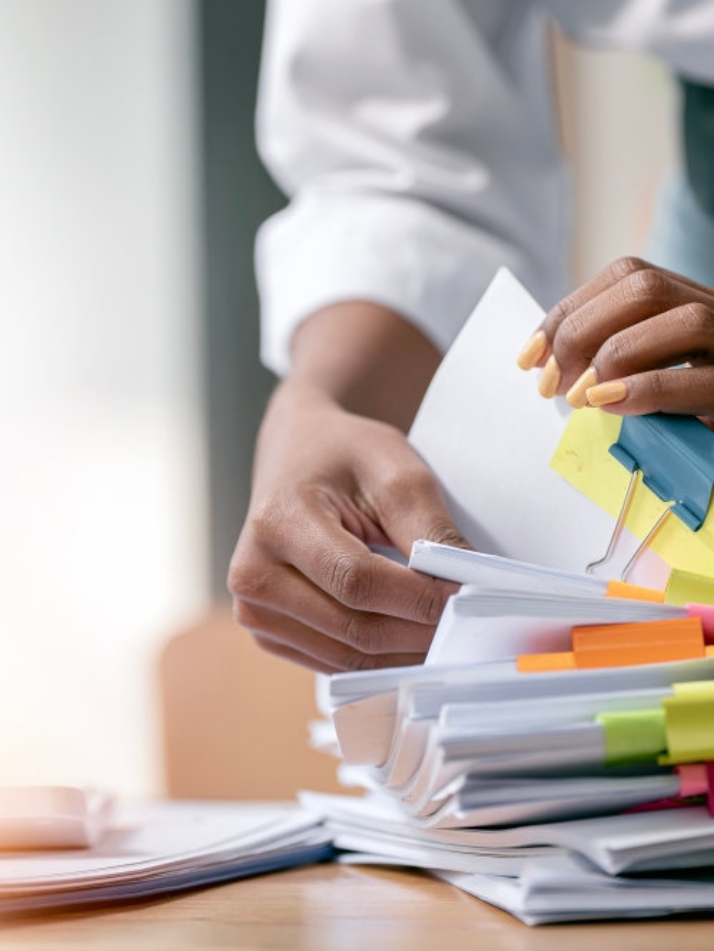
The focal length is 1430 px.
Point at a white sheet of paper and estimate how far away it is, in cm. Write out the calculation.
Location: (504, 442)
Opposite edges: (472, 313), (538, 562)
Size in pixels = √((538 − 472)² + (562 − 313)²) = 258 px
Actual size ≈ 8.8 cm
Depth = focal length × actual size / size in pixels = 1430 × 8.8 / 258 = 48.8 cm
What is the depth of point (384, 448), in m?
0.509
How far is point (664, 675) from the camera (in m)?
0.396
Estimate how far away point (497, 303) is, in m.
0.490
